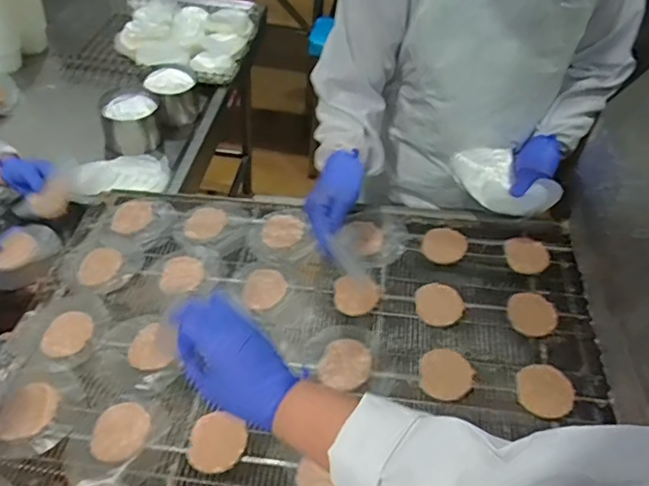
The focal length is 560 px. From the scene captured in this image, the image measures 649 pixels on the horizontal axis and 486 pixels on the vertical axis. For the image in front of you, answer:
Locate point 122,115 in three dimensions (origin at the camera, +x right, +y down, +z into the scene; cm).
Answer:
(-47.8, -30.4, 132.4)

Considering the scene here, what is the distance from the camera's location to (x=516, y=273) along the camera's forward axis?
841 mm

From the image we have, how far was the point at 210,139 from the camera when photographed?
155.5 cm

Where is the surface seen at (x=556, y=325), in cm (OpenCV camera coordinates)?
(31.7, 11.3, 76.5)

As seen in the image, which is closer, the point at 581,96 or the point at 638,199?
the point at 638,199

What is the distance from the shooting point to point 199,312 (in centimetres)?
57.4

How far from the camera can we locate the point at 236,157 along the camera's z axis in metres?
2.40

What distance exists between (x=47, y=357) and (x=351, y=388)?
40.4cm

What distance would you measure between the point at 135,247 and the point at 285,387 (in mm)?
446

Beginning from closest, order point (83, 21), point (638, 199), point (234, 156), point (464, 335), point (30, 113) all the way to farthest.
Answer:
point (638, 199) < point (464, 335) < point (30, 113) < point (83, 21) < point (234, 156)

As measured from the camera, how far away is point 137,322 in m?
0.77

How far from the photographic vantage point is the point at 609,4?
88.2 centimetres

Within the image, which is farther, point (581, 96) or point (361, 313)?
point (581, 96)

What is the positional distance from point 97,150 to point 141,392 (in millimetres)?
1090

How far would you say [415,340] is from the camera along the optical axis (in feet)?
2.51

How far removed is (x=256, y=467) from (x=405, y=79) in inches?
25.28

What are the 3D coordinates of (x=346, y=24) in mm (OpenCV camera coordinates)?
(34, -337, 861)

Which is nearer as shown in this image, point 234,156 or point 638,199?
point 638,199

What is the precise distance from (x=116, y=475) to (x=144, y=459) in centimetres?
4.0

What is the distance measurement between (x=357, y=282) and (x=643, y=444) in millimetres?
531

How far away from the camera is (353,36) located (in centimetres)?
86.4

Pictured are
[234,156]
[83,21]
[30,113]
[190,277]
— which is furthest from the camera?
[234,156]

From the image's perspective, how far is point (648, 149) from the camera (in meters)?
0.67
